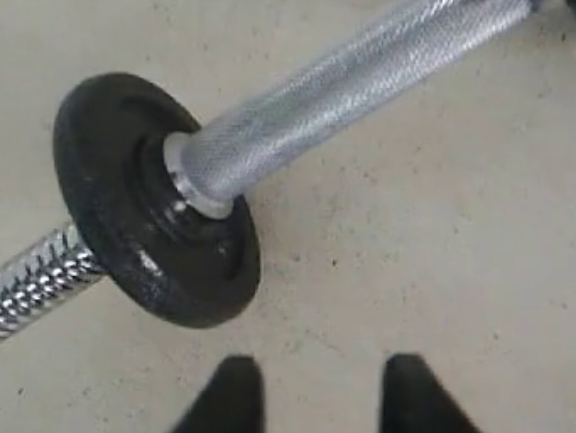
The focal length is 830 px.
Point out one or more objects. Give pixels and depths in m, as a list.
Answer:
- dumbbell bar [358, 76]: 0.221 m
- black plate [157, 202]: 0.249 m

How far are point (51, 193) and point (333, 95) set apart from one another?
191 mm

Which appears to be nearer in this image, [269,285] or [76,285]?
[76,285]

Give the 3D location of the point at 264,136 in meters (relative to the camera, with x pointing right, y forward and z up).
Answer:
(-0.007, 0.238, 0.023)

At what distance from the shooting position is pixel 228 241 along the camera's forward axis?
271 millimetres

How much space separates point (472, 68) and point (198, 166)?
0.329ft

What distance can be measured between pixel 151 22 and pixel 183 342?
5.33 inches

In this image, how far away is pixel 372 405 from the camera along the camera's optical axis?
28.6 cm

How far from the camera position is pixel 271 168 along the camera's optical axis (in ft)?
0.811

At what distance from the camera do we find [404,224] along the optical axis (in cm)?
28.6

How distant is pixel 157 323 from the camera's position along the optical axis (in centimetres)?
33.7

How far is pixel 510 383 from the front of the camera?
0.262 meters

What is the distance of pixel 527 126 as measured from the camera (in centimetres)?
26.7

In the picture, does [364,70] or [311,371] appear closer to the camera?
[364,70]

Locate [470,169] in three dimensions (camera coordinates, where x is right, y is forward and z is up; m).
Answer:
(0.061, 0.276, 0.016)

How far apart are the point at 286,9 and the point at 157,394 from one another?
0.242 meters

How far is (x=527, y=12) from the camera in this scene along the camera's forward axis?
0.673 ft
